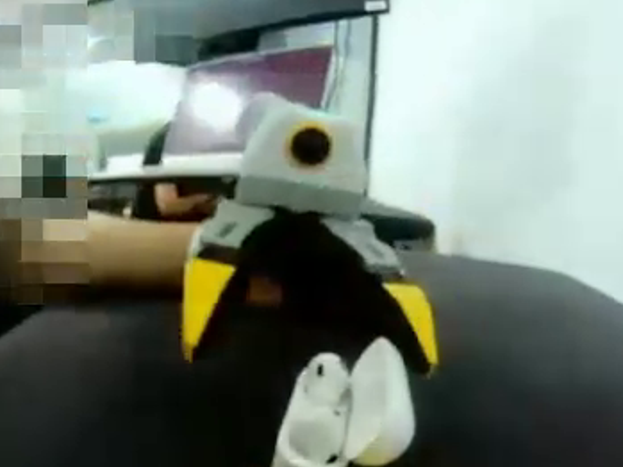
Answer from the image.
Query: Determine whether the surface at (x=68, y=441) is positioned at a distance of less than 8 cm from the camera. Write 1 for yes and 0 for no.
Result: 0
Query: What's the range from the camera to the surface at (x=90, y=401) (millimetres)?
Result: approx. 140 mm
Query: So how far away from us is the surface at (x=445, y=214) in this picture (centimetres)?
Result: approx. 118.9 cm
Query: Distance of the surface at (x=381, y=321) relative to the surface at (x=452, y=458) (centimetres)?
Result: approx. 6.8 cm
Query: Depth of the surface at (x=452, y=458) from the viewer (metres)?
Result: approx. 0.125 m
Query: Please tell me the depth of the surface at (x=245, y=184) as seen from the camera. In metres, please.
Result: approx. 0.224 m
